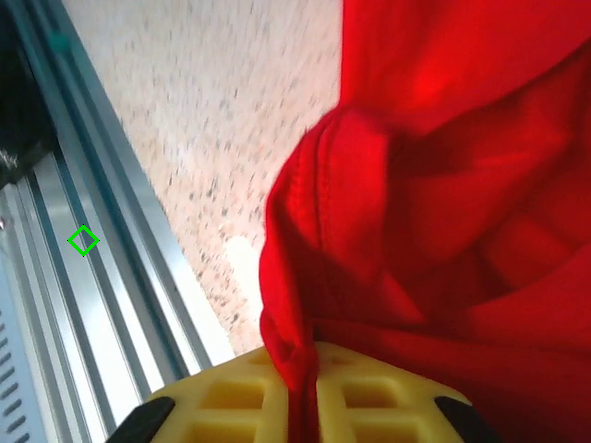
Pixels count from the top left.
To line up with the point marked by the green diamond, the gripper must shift left.
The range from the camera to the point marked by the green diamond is 24.3 cm.
